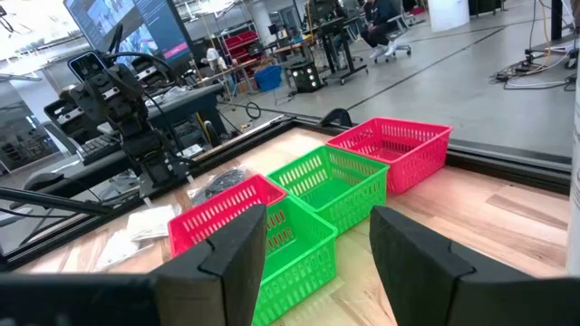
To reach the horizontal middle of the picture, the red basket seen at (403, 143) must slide left.
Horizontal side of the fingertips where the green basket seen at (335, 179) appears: right
